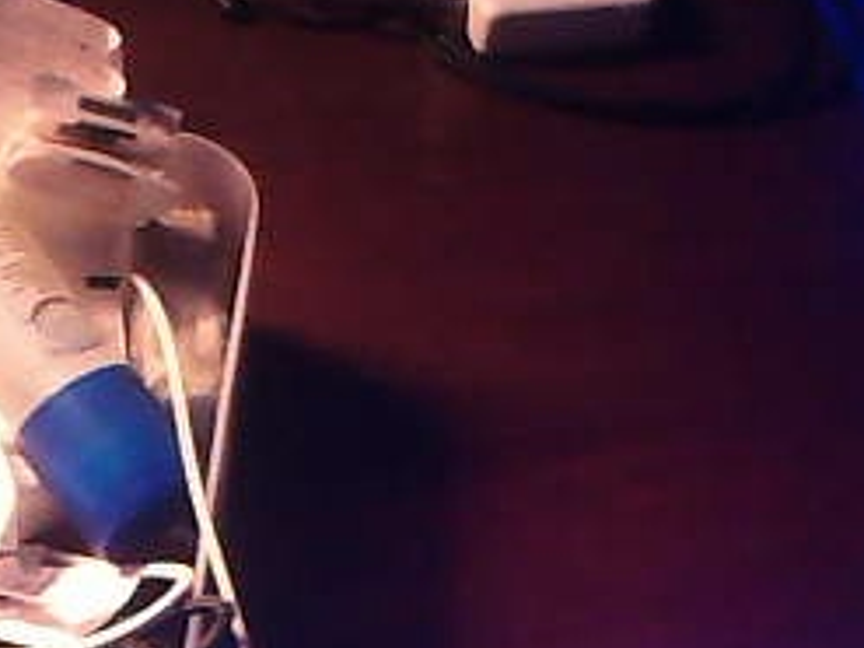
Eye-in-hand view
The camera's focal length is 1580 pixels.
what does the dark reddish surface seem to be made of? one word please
wood
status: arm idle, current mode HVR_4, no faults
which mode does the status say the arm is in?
it's in HVR_4
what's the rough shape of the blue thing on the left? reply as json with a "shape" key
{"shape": "cylinder"}
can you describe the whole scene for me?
it's a dim, blurry view of a dark reddish-brown surface, mostly empty in the middle and on the right. brightly lit on the left is a clear or pale plastic-looking thing with a blue piece and a whitish cord by it. a dark cable and part of a pale object show at the top.
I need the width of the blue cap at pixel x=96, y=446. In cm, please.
3.6
